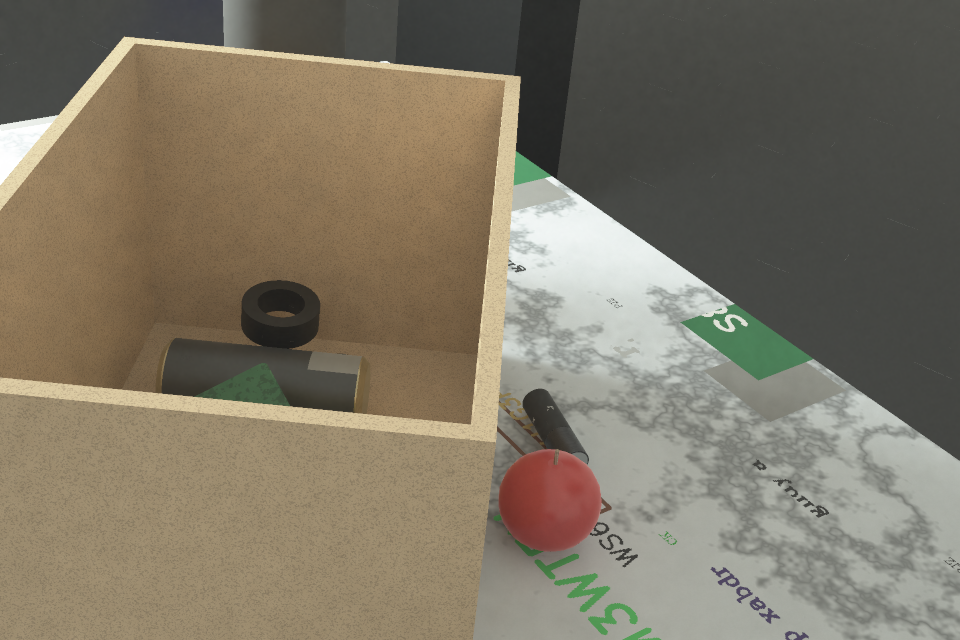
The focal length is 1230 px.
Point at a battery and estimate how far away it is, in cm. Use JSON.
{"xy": [552, 424], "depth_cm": 82.5}
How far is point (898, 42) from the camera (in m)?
3.572
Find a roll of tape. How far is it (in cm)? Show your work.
Position in the image: (280, 327)
Edge pixels: (241, 310), (318, 317)
Size in the image = √((318 - 241)² + (317 - 310)²) = 77 px
True size ≈ 5.2 cm
Distance = focal length × true size / size in the image = 1230 × 5.2 / 77 = 83.1 cm
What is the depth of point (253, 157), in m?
0.835
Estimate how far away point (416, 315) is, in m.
0.898
